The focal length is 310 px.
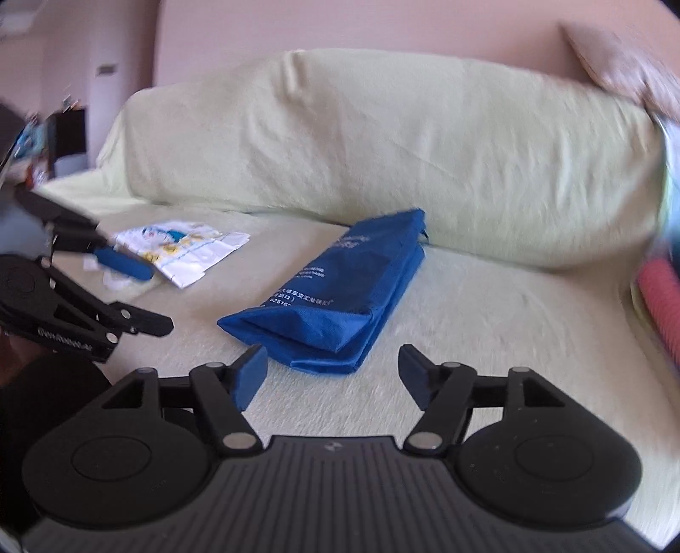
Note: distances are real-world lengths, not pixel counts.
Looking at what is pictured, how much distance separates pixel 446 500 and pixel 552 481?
0.02 meters

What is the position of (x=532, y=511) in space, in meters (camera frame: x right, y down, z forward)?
(0.032, 0.038, 0.032)

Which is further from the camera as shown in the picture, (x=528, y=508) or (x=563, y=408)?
(x=563, y=408)

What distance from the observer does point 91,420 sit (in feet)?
0.17

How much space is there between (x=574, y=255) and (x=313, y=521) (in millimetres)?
771

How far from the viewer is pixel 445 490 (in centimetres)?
4.2

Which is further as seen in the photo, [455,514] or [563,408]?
[563,408]

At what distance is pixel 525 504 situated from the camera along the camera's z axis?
3.3 centimetres

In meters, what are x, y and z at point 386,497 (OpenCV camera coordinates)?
(0.009, 0.036, 0.042)

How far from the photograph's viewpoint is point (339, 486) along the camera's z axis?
0.04 m

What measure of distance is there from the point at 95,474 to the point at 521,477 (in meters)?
0.08

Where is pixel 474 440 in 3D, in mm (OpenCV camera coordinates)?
(29, 33, 53)

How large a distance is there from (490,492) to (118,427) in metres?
0.07

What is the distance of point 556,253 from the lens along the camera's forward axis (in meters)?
0.58

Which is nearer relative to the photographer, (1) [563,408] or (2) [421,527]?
(2) [421,527]

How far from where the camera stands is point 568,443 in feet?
0.14

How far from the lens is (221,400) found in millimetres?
72

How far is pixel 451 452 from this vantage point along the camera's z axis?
2.10 inches

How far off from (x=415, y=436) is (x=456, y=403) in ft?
0.06

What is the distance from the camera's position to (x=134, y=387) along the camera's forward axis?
0.08 m
